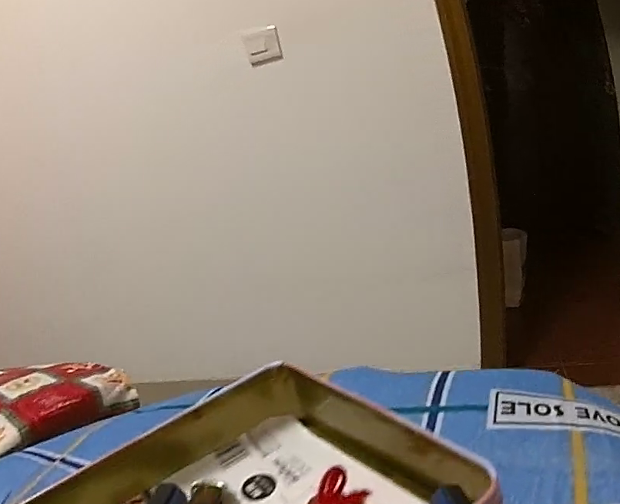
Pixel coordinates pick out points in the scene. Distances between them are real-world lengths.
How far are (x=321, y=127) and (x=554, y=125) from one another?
1810mm

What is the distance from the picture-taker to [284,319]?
132.5 centimetres

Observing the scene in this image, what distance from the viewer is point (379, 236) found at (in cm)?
119.9

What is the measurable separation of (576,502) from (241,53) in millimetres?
1207

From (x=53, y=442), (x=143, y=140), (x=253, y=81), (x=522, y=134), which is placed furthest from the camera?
(x=522, y=134)

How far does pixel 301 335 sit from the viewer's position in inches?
52.26

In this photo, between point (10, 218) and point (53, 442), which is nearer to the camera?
point (53, 442)

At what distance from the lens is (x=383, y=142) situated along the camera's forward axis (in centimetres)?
113.3

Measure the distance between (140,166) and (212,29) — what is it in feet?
1.44

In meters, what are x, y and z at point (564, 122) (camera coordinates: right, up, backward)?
(1.384, 0.805, -2.308)

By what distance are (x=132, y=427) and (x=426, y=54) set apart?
1.04 m

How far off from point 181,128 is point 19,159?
2.094ft

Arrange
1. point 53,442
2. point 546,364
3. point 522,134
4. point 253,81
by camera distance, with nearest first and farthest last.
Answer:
1. point 53,442
2. point 253,81
3. point 546,364
4. point 522,134

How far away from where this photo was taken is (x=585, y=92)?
7.310 feet

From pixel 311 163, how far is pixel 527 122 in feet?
5.75

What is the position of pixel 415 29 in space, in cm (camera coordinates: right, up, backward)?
(24.6, 55.0, -103.5)

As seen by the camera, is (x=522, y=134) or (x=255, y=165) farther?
(x=522, y=134)

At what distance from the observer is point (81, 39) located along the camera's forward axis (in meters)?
1.22

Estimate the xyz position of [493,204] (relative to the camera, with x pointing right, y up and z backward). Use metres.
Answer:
(0.446, 0.134, -1.106)

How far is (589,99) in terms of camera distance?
2.23 metres

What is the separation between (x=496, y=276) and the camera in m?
1.16

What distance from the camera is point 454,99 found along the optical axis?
1.06m

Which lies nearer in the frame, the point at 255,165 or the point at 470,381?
the point at 470,381
